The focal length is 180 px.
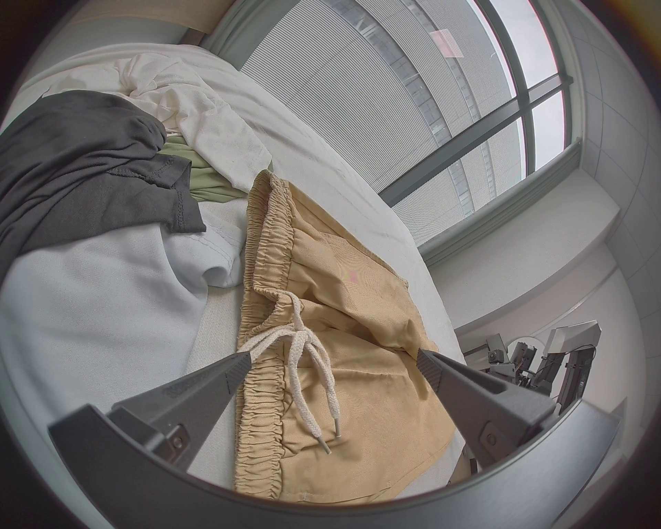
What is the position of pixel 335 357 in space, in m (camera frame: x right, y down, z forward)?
(0.006, 0.091, 0.163)

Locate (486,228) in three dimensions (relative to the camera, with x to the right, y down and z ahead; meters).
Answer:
(1.645, -0.380, 1.468)

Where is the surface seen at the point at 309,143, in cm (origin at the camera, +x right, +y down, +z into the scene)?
(-7.4, -43.5, 56.4)

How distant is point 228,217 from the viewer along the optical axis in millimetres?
171

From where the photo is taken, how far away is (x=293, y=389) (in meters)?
0.108

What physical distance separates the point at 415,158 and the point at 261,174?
1479 millimetres

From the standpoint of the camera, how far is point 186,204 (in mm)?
117

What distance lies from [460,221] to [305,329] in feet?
6.431

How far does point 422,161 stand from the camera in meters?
1.172

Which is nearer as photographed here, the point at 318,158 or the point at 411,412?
the point at 411,412

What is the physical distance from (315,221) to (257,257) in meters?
0.146

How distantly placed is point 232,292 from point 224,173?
134 mm

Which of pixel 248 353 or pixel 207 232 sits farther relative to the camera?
pixel 207 232

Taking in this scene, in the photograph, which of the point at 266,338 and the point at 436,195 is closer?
the point at 266,338

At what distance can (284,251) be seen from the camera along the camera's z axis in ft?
0.488

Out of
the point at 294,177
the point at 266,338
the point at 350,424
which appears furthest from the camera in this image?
the point at 294,177

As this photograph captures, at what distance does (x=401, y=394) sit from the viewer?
0.220 metres

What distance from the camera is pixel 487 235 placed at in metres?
1.527

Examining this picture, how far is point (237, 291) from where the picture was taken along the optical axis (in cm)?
14.3

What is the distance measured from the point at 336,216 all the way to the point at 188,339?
33.8 cm

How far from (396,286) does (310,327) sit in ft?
0.997

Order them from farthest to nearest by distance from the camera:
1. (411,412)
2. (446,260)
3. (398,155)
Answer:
(446,260)
(398,155)
(411,412)

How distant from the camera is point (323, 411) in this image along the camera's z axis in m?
0.125
